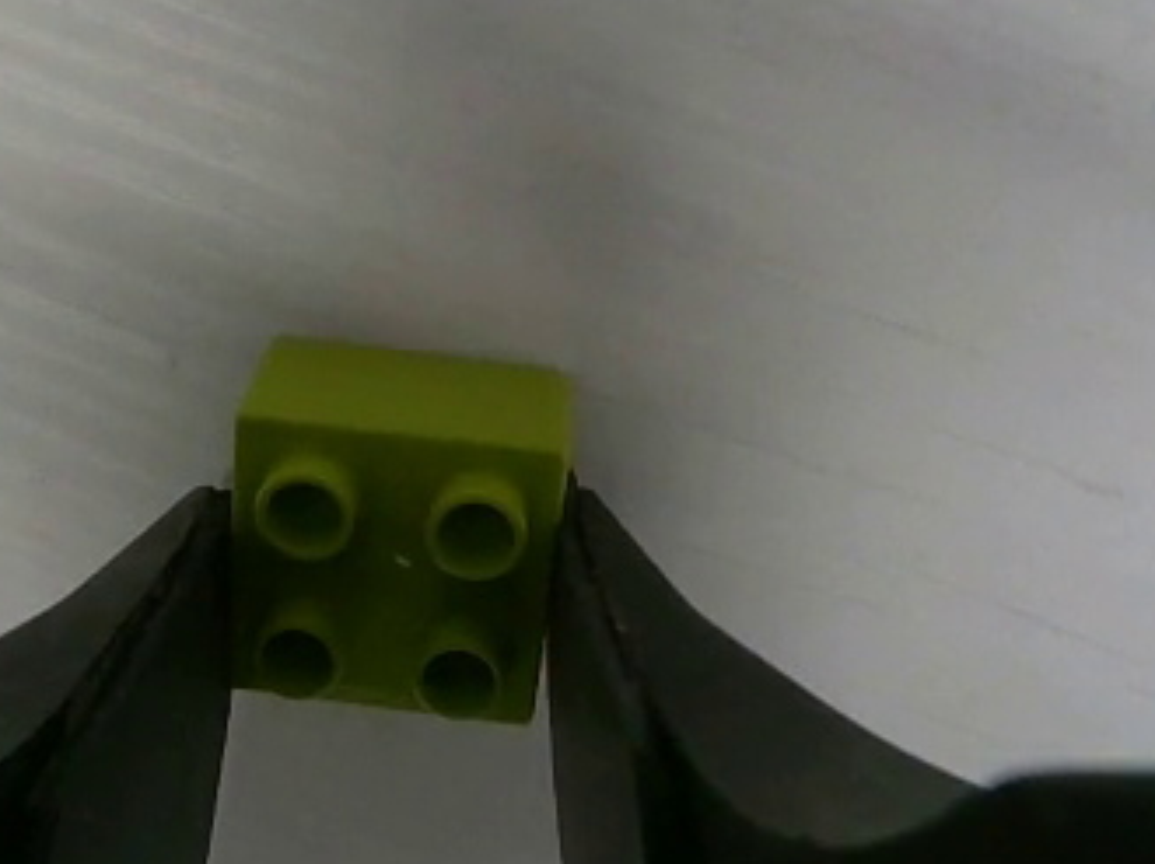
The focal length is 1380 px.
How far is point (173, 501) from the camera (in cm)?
15.2
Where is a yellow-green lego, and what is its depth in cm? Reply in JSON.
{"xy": [400, 526], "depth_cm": 13.3}
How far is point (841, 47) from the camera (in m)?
0.13
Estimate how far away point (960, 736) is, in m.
0.16
